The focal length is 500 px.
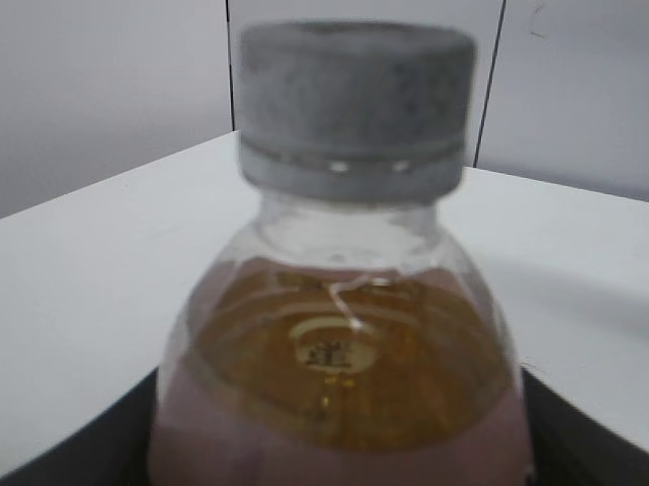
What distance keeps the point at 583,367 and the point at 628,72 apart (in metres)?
0.355

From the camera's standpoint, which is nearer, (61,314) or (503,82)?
(61,314)

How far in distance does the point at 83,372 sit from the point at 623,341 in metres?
0.345

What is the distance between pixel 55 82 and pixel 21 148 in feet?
0.274

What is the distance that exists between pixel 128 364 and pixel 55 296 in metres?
0.101

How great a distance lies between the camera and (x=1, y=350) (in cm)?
31.4

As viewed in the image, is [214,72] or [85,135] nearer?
[85,135]

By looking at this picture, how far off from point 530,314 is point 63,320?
1.062 feet

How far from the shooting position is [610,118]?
542mm

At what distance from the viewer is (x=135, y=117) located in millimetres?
667

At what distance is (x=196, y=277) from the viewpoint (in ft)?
1.285

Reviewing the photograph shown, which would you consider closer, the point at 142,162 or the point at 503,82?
the point at 503,82

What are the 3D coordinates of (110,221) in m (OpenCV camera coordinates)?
(-0.199, -0.021, 0.468)

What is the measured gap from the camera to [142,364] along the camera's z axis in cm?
30.7

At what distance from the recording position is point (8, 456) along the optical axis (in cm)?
25.0

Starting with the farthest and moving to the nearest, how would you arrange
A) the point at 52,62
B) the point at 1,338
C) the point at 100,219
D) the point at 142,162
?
1. the point at 142,162
2. the point at 52,62
3. the point at 100,219
4. the point at 1,338

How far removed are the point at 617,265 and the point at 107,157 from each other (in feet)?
1.935

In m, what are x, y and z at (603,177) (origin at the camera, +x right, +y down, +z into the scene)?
(0.318, -0.075, 0.574)

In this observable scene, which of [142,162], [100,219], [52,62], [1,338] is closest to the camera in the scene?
[1,338]

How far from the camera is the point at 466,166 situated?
0.632 meters

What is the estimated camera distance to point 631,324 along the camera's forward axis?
0.358 m

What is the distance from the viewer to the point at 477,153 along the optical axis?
0.624 meters

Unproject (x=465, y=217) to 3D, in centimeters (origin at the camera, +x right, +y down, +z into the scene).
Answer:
(14.0, -2.6, 49.8)
